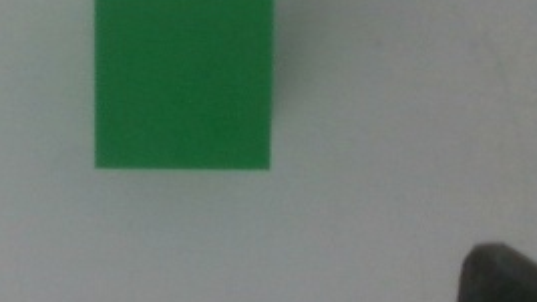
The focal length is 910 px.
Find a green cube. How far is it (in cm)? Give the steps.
Position in the image: (186, 79)
Endpoints: (93, 80), (272, 80)
Span in the image = 272 - 93 = 179 px
Physical span ≈ 4.8 cm
Distance = focal length · physical span / span in the image = 910 · 4.8 / 179 = 24.4 cm
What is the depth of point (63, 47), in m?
0.298
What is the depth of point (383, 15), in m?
0.295
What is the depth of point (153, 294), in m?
0.305
